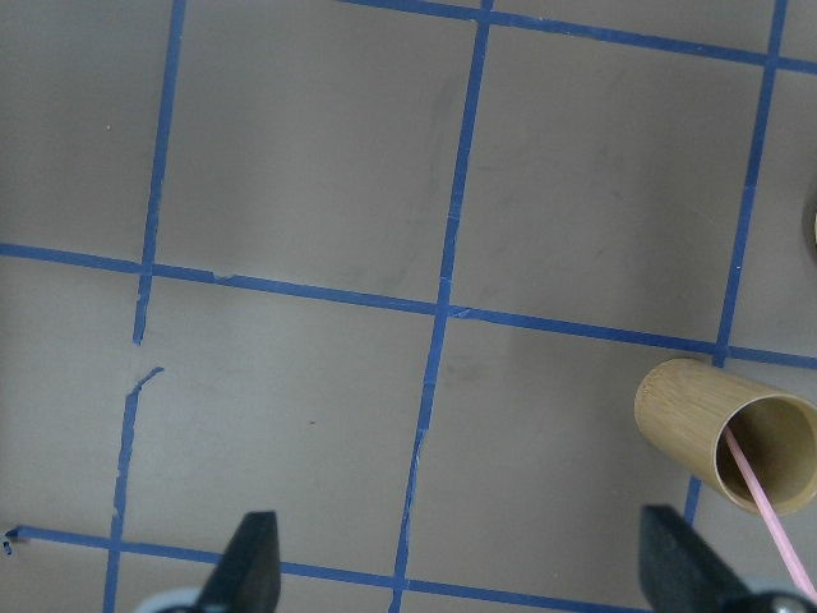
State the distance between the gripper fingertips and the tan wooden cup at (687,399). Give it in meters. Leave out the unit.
0.325

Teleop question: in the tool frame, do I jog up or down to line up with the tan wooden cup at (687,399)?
down

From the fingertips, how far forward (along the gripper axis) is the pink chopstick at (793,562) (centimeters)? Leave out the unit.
17.3

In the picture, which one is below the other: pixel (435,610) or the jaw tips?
pixel (435,610)

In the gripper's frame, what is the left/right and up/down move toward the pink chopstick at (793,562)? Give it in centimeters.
21.0 to the right, 11.1 down

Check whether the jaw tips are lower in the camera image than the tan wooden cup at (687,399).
yes

